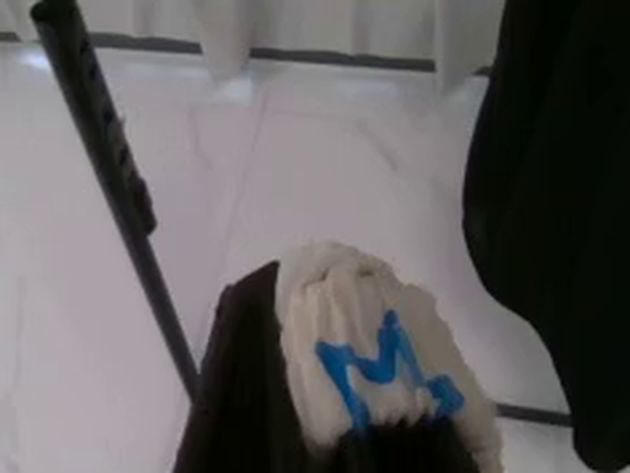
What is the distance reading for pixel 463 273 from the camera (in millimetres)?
1334

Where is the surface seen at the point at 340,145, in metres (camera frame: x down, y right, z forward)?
(-0.148, 0.039, 1.482)

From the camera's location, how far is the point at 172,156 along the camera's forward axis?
1483 millimetres

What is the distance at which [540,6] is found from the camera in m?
0.66

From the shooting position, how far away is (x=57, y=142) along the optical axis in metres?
1.50

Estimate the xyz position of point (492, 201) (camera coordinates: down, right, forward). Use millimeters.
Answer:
(-30, 166, 850)

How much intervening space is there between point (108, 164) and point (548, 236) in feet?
1.27

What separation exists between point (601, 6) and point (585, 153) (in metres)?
0.12

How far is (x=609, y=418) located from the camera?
2.556 ft

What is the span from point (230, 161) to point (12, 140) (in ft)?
1.31

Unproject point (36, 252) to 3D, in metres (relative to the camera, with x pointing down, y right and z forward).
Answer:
(0.027, -0.455, 1.381)

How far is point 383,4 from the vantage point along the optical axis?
1470mm

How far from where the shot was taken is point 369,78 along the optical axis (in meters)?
1.56

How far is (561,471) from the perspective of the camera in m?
1.16

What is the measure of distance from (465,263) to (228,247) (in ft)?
1.20

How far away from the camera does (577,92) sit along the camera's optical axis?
2.164 ft

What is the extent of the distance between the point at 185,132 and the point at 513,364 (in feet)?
2.21
